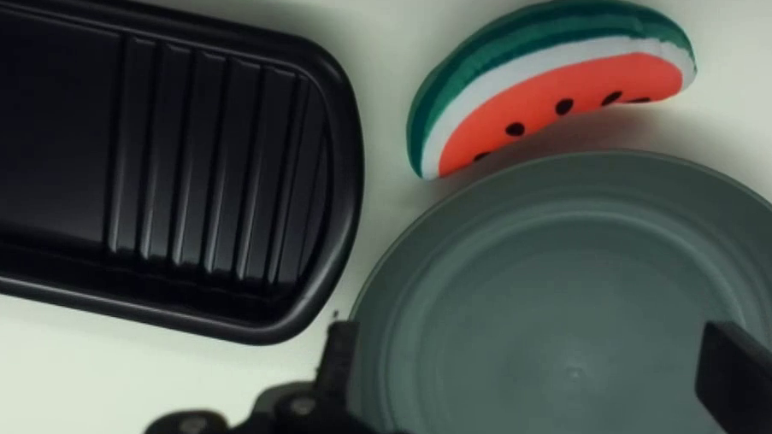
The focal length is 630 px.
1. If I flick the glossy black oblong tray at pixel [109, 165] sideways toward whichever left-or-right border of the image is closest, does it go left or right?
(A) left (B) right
(A) left
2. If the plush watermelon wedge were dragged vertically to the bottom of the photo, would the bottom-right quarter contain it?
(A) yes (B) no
(A) yes
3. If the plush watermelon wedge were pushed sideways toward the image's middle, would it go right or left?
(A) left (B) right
(A) left
